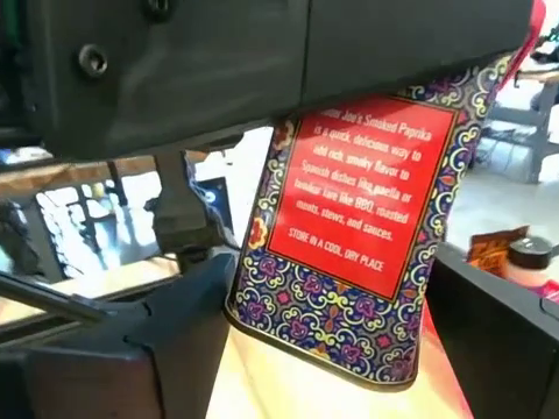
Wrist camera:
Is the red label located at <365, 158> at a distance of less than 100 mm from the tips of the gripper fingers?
yes
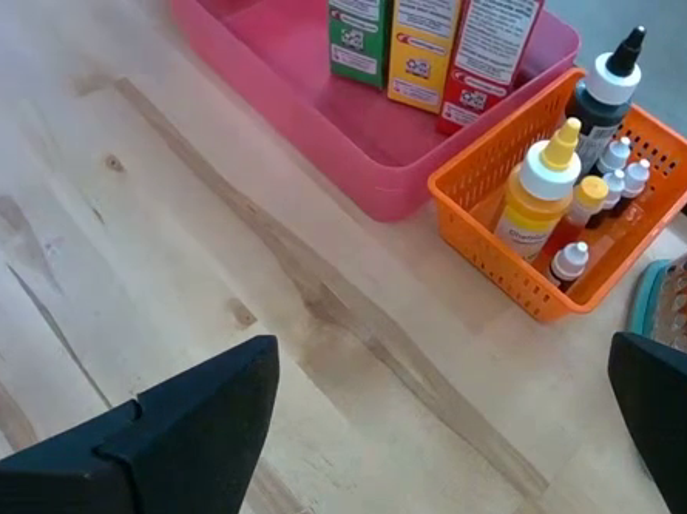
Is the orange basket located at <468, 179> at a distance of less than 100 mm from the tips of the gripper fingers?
no
